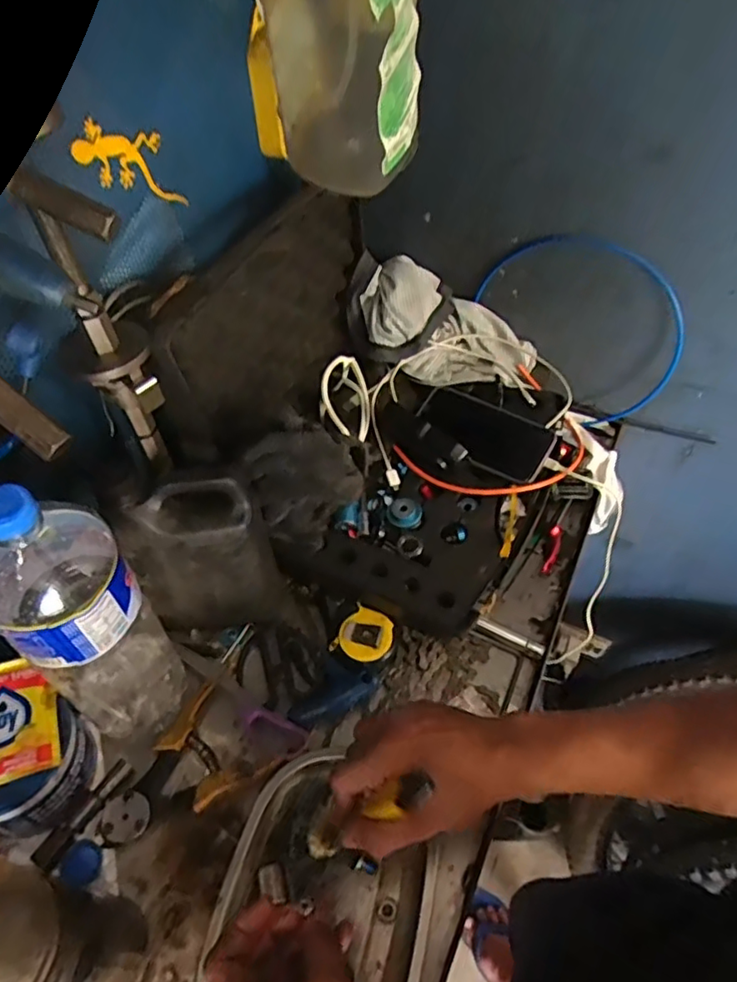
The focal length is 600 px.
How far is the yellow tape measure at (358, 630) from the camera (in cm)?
59.6
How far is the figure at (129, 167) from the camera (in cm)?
46.6
